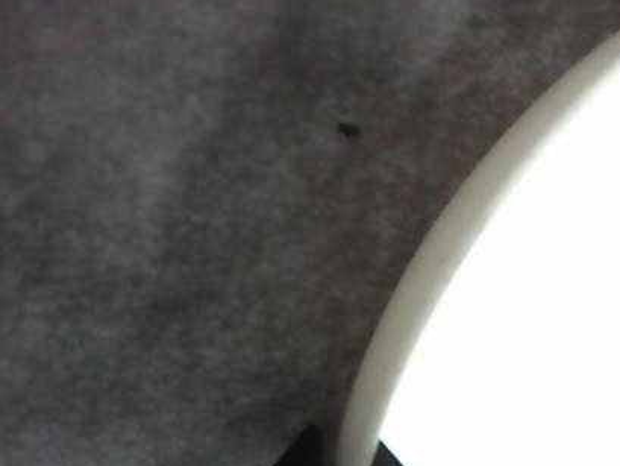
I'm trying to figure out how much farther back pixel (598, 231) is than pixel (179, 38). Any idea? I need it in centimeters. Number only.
4.5
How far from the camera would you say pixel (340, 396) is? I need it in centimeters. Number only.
12.6
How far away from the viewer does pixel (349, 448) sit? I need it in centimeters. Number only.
10.7
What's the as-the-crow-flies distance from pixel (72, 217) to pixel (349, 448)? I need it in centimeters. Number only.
5.4
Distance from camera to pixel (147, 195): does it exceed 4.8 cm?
Yes.
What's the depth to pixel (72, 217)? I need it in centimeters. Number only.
9.5
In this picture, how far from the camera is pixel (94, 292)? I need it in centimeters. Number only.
10.0
